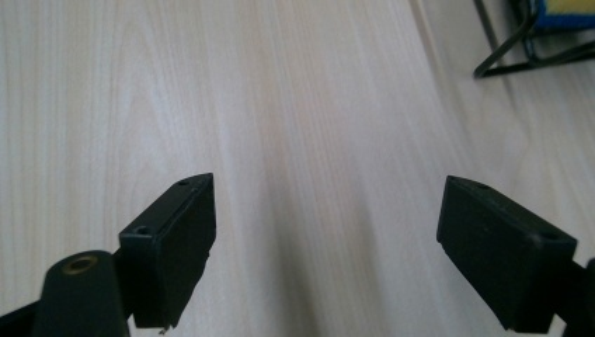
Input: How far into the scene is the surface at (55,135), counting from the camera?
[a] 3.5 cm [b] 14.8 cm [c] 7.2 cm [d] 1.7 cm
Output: b
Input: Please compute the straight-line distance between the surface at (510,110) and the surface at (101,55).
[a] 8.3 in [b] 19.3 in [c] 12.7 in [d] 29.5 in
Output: a
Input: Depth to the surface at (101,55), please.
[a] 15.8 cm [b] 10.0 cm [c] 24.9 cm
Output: a
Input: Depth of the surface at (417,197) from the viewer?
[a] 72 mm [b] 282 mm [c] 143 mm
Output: c
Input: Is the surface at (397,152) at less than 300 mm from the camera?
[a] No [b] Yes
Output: b
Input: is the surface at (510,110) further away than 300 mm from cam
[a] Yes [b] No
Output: b
